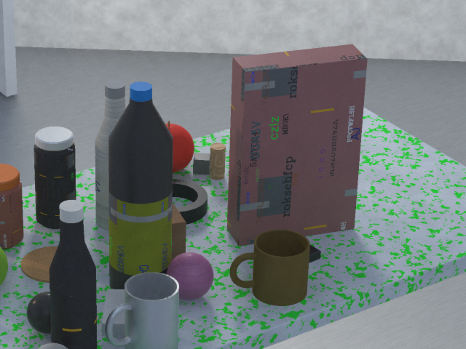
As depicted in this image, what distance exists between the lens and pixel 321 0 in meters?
5.25

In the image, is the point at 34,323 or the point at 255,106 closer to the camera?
the point at 34,323

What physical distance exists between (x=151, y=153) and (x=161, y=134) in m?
0.03

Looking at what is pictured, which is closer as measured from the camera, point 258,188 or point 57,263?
point 57,263

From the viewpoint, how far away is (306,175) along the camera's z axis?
7.677 ft

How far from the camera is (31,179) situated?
4.51 metres

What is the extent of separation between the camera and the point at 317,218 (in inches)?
93.80

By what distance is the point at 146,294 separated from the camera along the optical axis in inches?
83.51

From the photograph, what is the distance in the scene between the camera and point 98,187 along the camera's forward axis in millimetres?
2365

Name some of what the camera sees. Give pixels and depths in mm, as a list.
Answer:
- cylinder [217,161]: 2527 mm
- bottle [73,283]: 2001 mm

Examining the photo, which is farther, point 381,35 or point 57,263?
point 381,35

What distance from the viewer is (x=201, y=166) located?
8.365 ft

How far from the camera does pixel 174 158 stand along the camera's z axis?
2.52 m

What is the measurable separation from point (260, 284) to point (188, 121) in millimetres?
2689

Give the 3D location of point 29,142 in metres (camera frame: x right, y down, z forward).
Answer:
(-0.609, -0.097, 4.719)

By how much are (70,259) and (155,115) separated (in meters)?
0.25

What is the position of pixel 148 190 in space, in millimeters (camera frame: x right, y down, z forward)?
(-115, 21, 2139)

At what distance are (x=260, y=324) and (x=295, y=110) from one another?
1.061 feet
